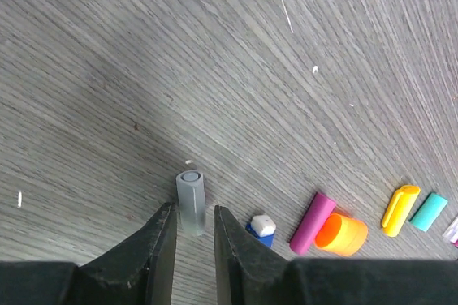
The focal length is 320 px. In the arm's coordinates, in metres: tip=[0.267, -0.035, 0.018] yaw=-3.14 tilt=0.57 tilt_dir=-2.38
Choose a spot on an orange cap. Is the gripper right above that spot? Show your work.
Orange cap: pixel (343, 234)
Spot straight below the gripper: (193, 210)
Error right in the picture: about 0.101 m
Error up in the picture: about -0.042 m
Picture right, in the arm's axes = (cos(yaw), sin(yaw)) = (cos(-3.14), sin(-3.14)) = (-1.000, -0.002)
Picture up, in the arm's axes = (-sin(yaw), cos(yaw)) = (0.002, -1.000)
Move = error right * picture right + error up * picture up = 0.101 * (-1.000, -0.002) + (-0.042) * (0.002, -1.000) = (-0.101, 0.042) m
Target = tip + move = (0.267, -0.035) + (-0.101, 0.042) = (0.166, 0.007) m
Distance to move = sqrt((-0.101)^2 + 0.042^2) = 0.109 m
Lined up (within 0.02 m)? 0.109 >= 0.02, so no
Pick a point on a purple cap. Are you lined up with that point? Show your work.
Purple cap: pixel (321, 207)
Spot straight below the gripper: (193, 210)
Error right in the picture: about 0.083 m
Error up in the picture: about -0.020 m
Picture right, in the arm's axes = (cos(yaw), sin(yaw)) = (cos(-3.14), sin(-3.14)) = (-1.000, -0.002)
Picture up, in the arm's axes = (-sin(yaw), cos(yaw)) = (0.002, -1.000)
Move = error right * picture right + error up * picture up = 0.083 * (-1.000, -0.002) + (-0.020) * (0.002, -1.000) = (-0.083, 0.020) m
Target = tip + move = (0.267, -0.035) + (-0.083, 0.020) = (0.184, -0.015) m
Distance to move = sqrt((-0.083)^2 + 0.020^2) = 0.085 m
Lined up (within 0.02 m)? 0.085 >= 0.02, so no
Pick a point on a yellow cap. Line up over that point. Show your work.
Yellow cap: pixel (404, 196)
Spot straight below the gripper: (193, 210)
Error right in the picture: about 0.164 m
Error up in the picture: about -0.033 m (measured in the arm's xy plane; from this camera angle, the point appears above the landing spot)
Picture right, in the arm's axes = (cos(yaw), sin(yaw)) = (cos(-3.14), sin(-3.14)) = (-1.000, -0.002)
Picture up, in the arm's axes = (-sin(yaw), cos(yaw)) = (0.002, -1.000)
Move = error right * picture right + error up * picture up = 0.164 * (-1.000, -0.002) + (-0.033) * (0.002, -1.000) = (-0.164, 0.033) m
Target = tip + move = (0.267, -0.035) + (-0.164, 0.033) = (0.103, -0.002) m
Distance to move = sqrt((-0.164)^2 + 0.033^2) = 0.167 m
Lined up before the move (within 0.02 m)? 0.167 >= 0.02, so no
